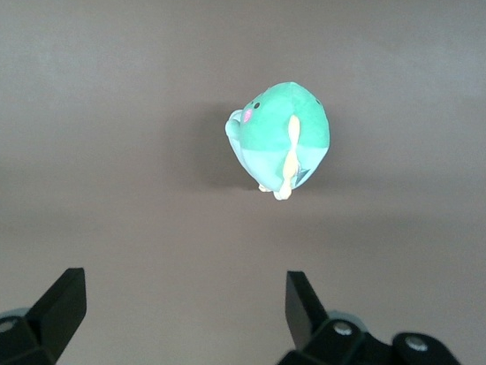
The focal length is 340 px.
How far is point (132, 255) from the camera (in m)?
0.575
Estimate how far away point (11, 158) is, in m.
0.559
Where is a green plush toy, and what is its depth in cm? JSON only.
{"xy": [278, 135], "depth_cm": 36.4}
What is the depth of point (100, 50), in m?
0.532
